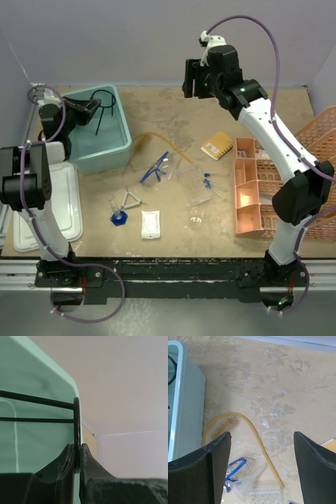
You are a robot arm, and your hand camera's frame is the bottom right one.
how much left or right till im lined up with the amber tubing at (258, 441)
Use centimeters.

Left by 1.1 centimeters

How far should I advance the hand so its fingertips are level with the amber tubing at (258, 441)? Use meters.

Around 0.139 meters

